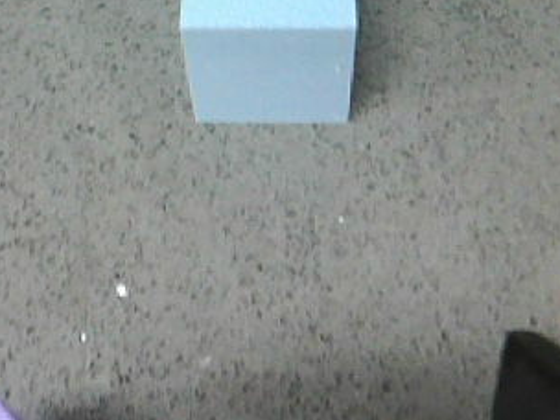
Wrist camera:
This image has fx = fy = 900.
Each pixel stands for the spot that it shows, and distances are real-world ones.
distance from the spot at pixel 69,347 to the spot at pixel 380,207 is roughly 4.8 inches
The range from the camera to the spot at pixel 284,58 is 12.4 inches.
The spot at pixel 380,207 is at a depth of 13.3 inches.
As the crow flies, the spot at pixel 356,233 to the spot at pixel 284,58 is 2.7 inches.
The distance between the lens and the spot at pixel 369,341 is 12.5 inches.
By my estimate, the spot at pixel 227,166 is 13.6 inches from the camera.
